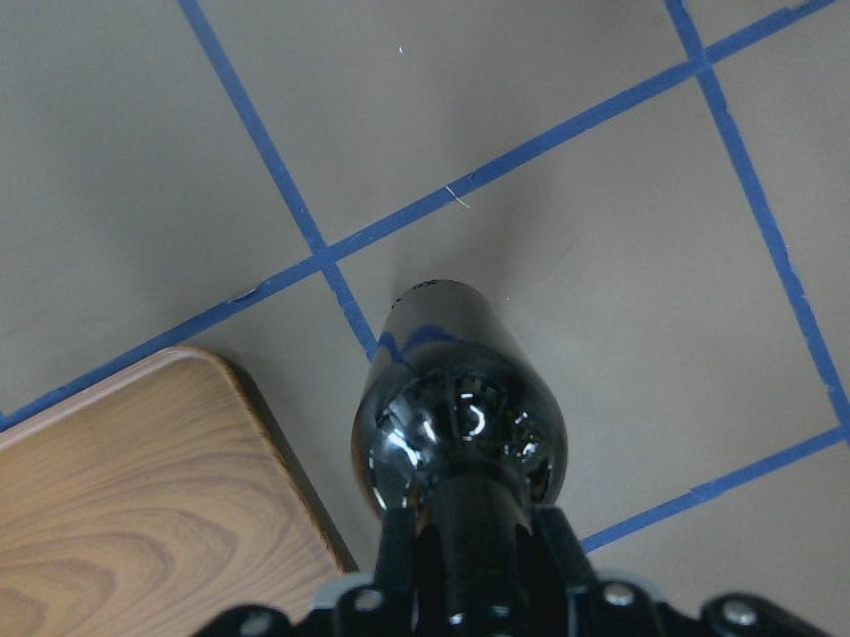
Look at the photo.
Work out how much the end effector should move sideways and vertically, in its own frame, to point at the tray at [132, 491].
Left: 0.207 metres, down: 0.083 metres
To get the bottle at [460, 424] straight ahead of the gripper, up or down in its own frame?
Up
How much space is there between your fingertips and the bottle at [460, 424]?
0.033 metres
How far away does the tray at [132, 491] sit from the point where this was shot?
0.405 metres
